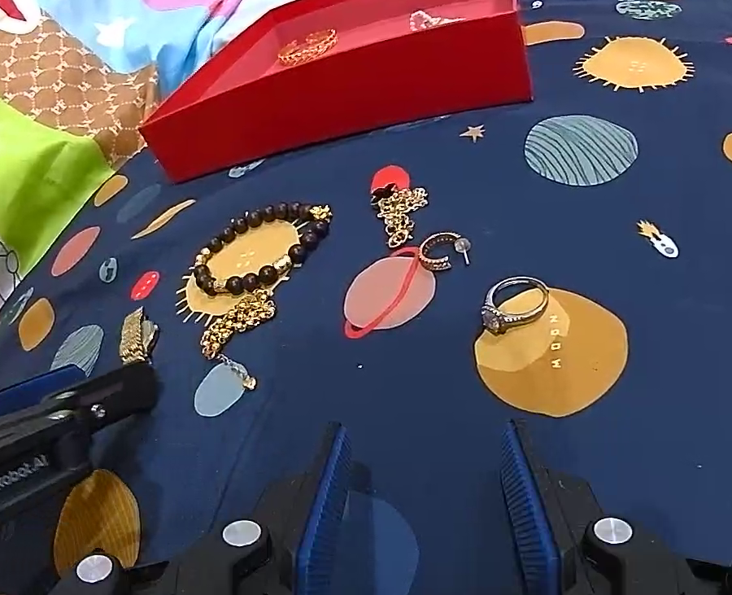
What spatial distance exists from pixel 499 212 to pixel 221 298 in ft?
0.410

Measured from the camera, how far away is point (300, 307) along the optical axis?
19.6cm

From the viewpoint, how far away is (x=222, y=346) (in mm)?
198

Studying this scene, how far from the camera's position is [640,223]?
16.0cm

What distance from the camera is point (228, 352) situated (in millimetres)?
194

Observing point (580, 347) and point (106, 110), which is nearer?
point (580, 347)

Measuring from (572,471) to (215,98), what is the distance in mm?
260

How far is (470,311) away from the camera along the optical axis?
16.3 cm

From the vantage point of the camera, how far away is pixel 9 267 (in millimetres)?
351

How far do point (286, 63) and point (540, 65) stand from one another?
0.253 m

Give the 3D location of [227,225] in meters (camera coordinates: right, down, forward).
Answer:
(-0.073, -0.037, 0.256)

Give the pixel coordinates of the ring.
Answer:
[512,304]

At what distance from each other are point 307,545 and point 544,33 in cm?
33.5

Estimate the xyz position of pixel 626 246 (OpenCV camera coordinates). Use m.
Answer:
(0.089, -0.018, 0.156)

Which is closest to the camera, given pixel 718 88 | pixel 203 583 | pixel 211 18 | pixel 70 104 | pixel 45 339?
pixel 203 583

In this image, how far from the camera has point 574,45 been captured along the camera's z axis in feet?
0.879

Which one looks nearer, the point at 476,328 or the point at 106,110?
the point at 476,328

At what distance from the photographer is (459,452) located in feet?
0.431
